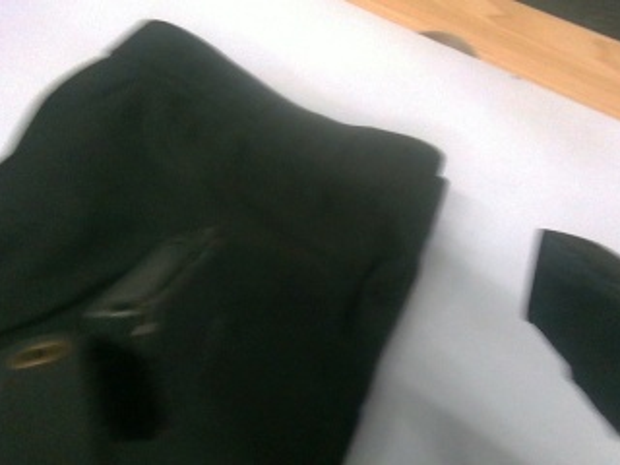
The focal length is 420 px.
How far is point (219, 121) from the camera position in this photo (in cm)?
19.0

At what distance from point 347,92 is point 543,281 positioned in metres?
0.162

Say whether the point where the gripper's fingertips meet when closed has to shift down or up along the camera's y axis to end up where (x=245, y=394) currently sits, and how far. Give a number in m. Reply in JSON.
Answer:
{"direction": "down", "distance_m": 0.043}

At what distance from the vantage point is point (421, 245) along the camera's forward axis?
0.169m

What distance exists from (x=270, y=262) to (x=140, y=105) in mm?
97

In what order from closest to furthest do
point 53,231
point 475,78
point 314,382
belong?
point 314,382, point 53,231, point 475,78

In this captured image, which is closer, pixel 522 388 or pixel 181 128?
pixel 522 388

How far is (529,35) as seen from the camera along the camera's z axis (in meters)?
0.279

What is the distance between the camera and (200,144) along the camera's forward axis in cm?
18.5

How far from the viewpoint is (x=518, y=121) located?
21.5 centimetres

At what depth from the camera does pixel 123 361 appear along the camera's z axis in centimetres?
6.4

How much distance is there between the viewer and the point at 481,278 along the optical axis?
16.9 cm

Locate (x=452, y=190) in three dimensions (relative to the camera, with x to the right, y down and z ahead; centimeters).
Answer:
(6.6, -1.9, 19.3)

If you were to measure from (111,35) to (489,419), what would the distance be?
259mm

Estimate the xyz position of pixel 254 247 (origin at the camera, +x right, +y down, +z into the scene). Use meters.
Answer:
(-0.022, 0.006, 0.168)

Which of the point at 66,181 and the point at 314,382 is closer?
the point at 314,382

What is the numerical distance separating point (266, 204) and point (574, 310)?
0.124 metres

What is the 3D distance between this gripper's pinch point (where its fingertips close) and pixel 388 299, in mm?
52

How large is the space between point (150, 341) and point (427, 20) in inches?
11.54

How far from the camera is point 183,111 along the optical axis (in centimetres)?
19.1

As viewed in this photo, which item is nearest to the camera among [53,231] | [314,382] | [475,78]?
[314,382]

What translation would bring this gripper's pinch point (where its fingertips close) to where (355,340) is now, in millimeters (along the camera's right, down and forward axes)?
(2, 32, 39)

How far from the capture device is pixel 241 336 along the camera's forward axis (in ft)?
0.473

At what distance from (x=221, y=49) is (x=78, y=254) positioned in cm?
13.5

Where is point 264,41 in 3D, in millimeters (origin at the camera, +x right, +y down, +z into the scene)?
(-25, -108, 239)

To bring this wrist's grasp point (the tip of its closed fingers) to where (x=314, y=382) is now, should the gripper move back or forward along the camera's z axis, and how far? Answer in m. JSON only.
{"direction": "forward", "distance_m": 0.025}
